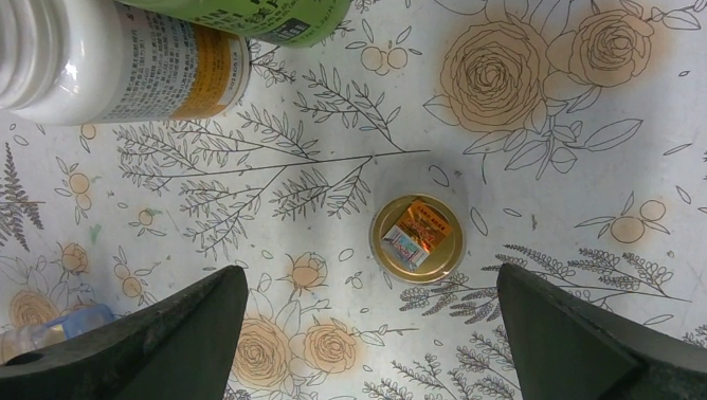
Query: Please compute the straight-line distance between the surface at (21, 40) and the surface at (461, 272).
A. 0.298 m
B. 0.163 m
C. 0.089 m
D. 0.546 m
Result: B
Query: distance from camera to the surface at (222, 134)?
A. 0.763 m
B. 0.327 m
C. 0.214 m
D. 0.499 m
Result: C
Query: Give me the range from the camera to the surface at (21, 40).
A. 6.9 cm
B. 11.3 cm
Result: B
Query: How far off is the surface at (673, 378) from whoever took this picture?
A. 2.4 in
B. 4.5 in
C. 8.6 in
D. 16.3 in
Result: A
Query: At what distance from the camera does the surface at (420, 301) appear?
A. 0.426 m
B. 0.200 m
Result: B
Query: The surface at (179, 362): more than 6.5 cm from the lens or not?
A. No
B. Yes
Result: B
